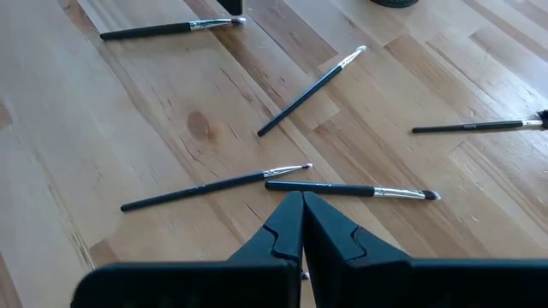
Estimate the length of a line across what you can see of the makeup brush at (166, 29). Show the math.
True size ~ 13.8 cm
Endpoints: (100, 37), (245, 20)
Size in the image = sqrt((245 - 100)**2 + (37 - 20)**2) = 146 px
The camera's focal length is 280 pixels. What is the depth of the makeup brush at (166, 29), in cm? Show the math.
Distance from the camera = focal length * true size / size in the image = 280 * 13.8 / 146 = 26.5 cm
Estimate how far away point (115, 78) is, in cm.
24.3
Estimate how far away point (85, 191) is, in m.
0.202
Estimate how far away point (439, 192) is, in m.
0.222
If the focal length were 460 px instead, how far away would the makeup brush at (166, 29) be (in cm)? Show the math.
Distance from the camera = focal length * true size / size in the image = 460 * 13.8 / 146 = 43.5 cm
